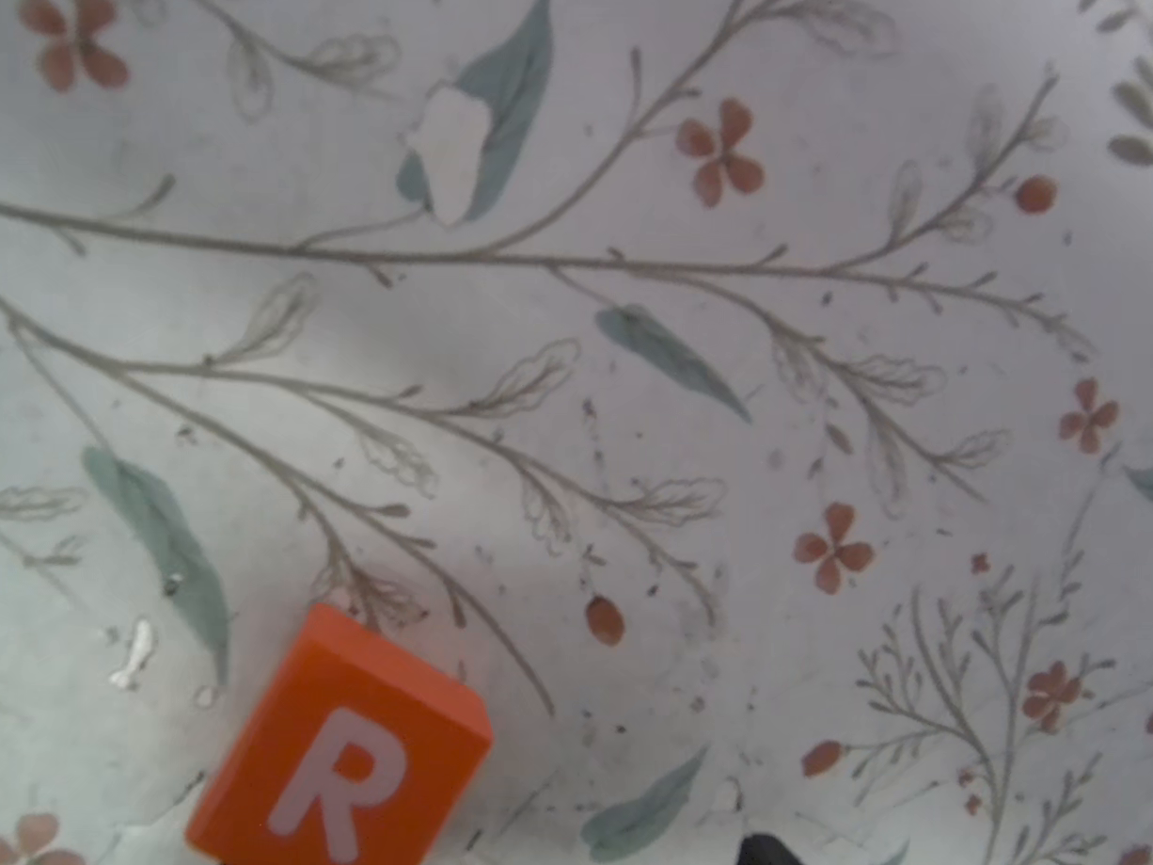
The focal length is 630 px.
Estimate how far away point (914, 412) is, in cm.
10.9
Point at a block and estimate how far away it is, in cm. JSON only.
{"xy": [365, 741], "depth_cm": 8.2}
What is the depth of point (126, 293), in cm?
8.4
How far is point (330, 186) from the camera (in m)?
0.087
